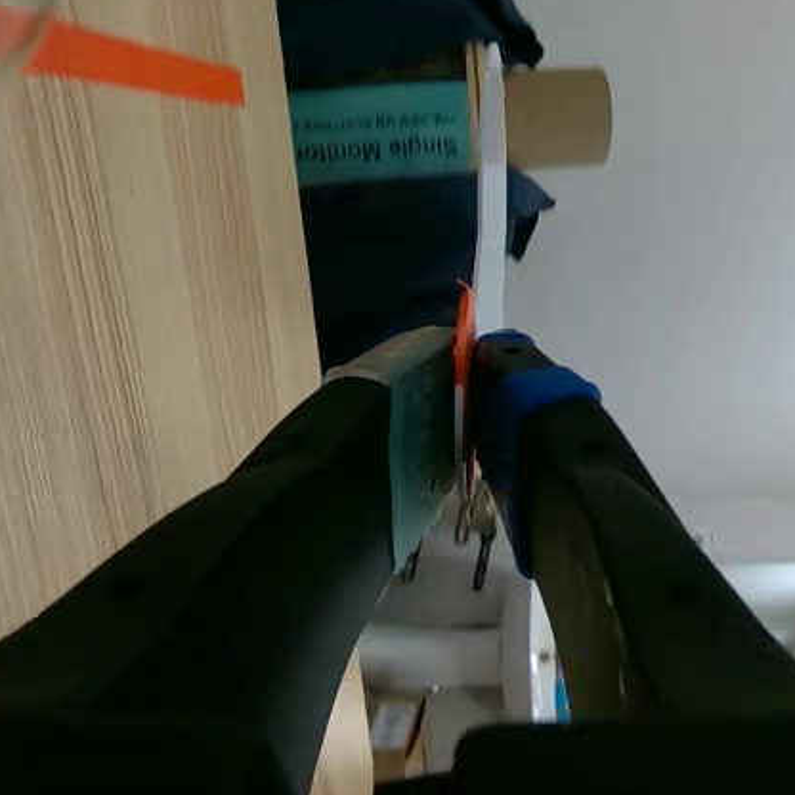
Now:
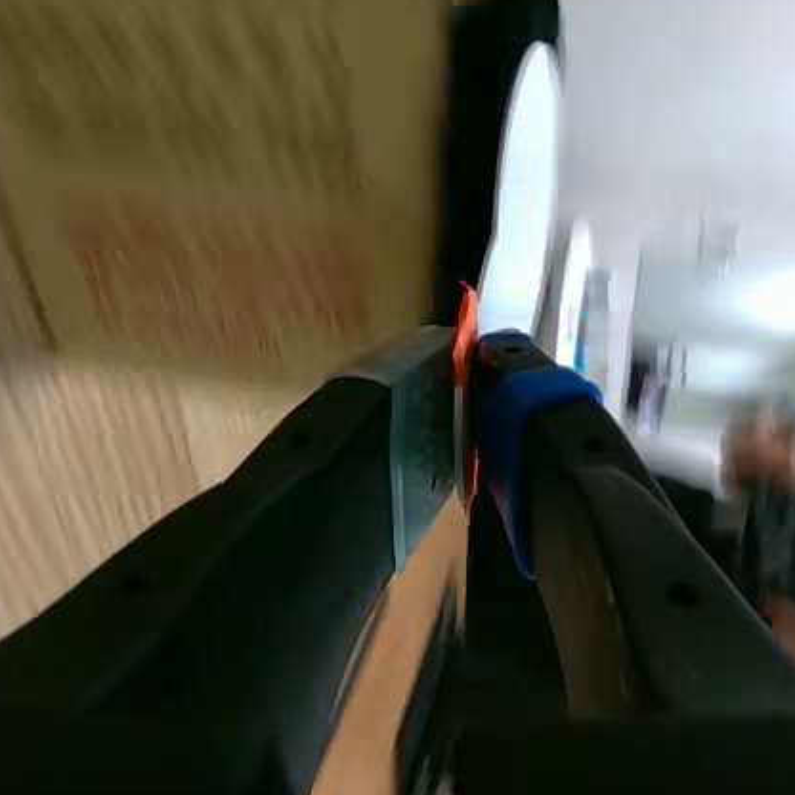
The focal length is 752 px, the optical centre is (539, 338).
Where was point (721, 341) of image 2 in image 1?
hidden
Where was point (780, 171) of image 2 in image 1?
[725, 463]
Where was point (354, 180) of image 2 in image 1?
out of view
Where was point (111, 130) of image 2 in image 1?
out of view
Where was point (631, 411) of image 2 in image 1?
hidden
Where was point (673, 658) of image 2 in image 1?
on the gripper
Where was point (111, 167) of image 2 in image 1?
out of view
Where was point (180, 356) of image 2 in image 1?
out of view
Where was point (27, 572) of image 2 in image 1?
out of view
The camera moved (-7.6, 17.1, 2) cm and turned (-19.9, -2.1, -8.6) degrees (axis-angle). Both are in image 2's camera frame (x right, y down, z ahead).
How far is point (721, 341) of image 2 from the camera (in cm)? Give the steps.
In image 1: hidden, so can't triangulate
Estimated depth ≈ 245.3 cm
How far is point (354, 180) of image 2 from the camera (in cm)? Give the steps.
In image 1: out of view, so can't triangulate
Estimated depth ≈ 14.3 cm
